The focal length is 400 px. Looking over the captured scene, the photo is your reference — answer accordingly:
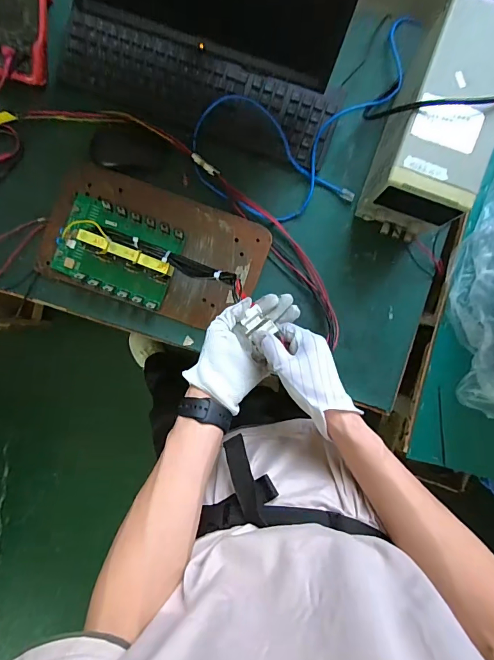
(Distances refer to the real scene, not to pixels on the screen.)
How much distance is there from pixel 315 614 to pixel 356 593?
3.3cm

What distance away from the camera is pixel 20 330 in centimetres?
139.5

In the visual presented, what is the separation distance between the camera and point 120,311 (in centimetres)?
63.6

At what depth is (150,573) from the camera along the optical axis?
35.2 cm

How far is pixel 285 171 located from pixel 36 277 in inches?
16.86

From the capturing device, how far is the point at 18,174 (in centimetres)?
63.5

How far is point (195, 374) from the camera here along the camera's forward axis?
0.46 m

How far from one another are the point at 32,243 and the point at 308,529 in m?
0.58

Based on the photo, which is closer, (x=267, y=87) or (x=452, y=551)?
(x=452, y=551)

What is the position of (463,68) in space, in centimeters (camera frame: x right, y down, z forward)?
(26.4, -31.8, 48.1)

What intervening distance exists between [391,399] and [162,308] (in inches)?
15.37

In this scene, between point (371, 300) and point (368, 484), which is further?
point (371, 300)

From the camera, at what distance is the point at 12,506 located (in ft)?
4.54

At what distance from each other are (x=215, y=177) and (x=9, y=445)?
1287 mm

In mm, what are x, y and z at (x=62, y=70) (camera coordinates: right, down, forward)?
(-292, -409, 624)

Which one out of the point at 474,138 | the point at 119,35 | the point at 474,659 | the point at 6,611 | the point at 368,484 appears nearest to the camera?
the point at 474,659

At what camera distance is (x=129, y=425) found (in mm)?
1538

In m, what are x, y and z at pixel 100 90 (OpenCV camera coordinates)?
(-0.232, -0.377, 0.624)

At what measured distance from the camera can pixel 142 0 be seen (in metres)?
0.57

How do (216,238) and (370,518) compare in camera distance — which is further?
(216,238)

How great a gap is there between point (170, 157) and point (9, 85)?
0.27m

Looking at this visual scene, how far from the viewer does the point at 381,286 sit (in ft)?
2.09

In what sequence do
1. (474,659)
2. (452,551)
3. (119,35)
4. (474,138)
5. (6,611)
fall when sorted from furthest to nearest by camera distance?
(6,611) > (119,35) > (474,138) > (452,551) > (474,659)
